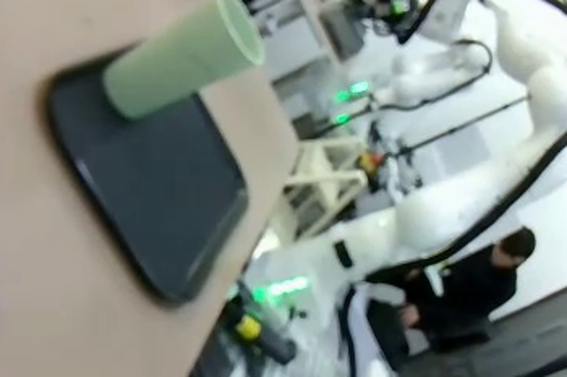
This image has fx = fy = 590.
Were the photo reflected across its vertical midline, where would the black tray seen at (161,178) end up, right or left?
right
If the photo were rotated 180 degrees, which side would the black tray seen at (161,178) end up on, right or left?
right
